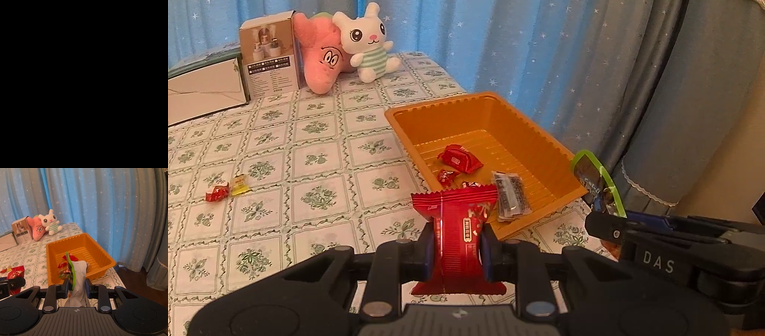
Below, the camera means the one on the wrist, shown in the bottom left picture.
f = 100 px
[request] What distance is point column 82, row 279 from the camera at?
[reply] roughly 5.3 in
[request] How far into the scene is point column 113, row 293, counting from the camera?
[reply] roughly 3.3 in
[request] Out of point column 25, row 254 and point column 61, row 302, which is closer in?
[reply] point column 61, row 302
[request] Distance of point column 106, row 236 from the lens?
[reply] roughly 39.2 in
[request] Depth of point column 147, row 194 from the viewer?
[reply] roughly 26.5 in
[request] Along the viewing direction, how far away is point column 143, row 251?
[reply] roughly 39.9 in
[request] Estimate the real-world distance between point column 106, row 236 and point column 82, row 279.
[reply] roughly 36.2 in
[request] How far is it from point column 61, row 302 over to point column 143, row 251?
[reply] roughly 43.5 in
